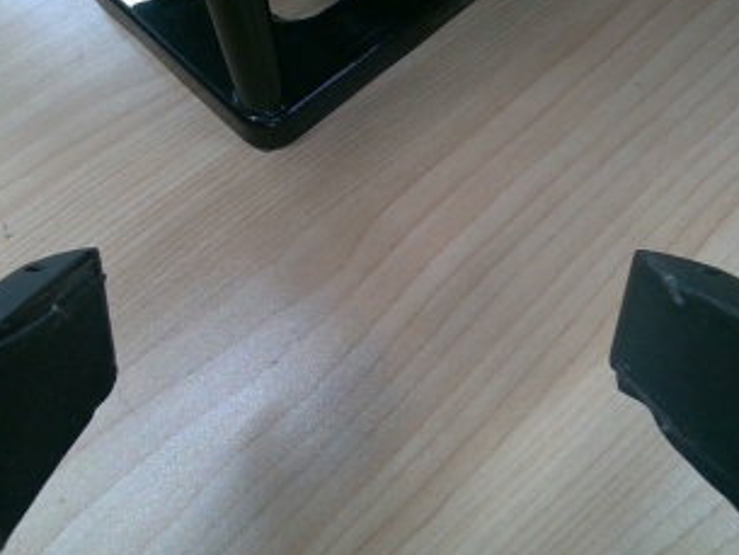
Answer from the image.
estimated depth of the surface at [1, 100] = 7.5 in.
depth to the surface at [447, 190] = 6.8 in.
the surface at [713, 437] distance from lens = 2.8 in.
camera-to-surface at [354, 260] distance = 6.4 in.
closest between the surface at [379, 42] and the surface at [413, 454] = The surface at [413, 454].
